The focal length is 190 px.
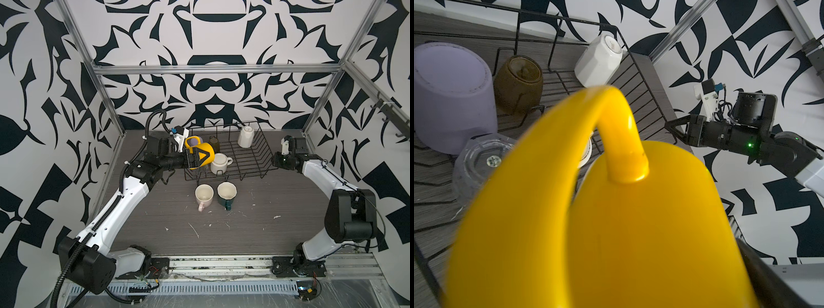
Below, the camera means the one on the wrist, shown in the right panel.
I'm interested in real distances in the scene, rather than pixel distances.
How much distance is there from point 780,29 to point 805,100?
0.215 meters

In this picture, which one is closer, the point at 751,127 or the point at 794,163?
the point at 794,163

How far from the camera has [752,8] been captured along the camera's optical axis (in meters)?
0.528

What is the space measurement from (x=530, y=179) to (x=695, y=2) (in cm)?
83.8

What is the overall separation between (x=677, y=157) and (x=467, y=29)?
49.6cm

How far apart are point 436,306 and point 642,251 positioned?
1.092 ft

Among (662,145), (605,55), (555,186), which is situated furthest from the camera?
(605,55)

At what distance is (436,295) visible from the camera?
268mm

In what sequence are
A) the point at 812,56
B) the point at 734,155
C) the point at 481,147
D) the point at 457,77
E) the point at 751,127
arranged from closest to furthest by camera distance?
the point at 457,77 < the point at 481,147 < the point at 751,127 < the point at 812,56 < the point at 734,155

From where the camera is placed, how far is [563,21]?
516 mm

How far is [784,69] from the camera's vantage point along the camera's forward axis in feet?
1.646

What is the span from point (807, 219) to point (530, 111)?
85.5 cm

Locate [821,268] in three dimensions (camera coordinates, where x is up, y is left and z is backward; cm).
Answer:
(-21.0, -39.4, -32.1)

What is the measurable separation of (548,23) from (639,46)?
1.212 ft

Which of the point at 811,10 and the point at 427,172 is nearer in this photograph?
the point at 427,172

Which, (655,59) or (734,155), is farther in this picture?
(655,59)

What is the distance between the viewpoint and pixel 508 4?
0.430 meters

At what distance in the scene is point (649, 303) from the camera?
5.5cm

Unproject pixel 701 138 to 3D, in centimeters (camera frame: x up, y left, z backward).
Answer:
(3.2, -18.1, -38.6)

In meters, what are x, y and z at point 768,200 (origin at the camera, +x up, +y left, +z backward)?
(-0.163, -0.547, -0.621)

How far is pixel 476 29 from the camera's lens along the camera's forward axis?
402 millimetres

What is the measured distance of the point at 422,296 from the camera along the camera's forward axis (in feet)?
0.861

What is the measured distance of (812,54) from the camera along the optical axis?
1.422 feet
